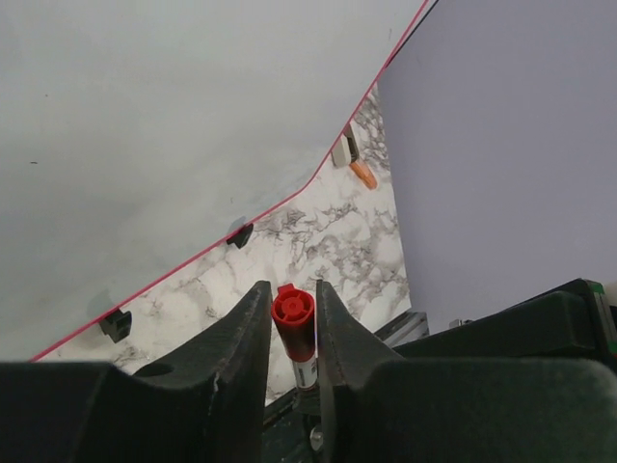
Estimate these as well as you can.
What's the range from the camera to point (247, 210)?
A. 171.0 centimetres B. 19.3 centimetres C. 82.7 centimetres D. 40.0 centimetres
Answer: D
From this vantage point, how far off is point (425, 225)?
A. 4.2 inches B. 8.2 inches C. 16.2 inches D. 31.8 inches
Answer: D
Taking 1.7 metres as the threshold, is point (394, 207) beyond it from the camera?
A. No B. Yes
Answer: A
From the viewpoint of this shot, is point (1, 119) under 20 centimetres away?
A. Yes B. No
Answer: A
